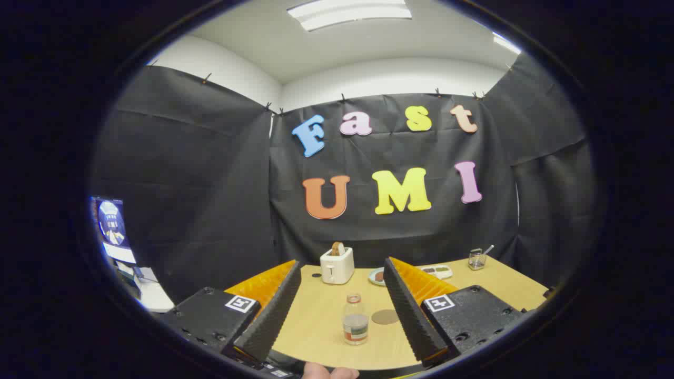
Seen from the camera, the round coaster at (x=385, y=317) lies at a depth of 40.6 cm.
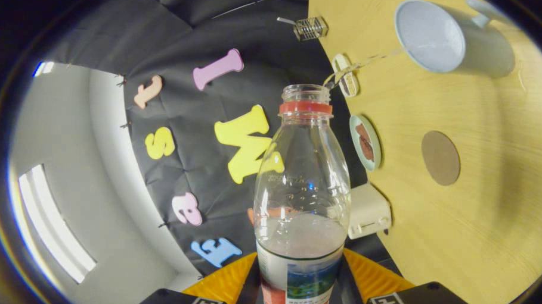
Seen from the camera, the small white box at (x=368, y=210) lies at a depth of 48.4 cm.
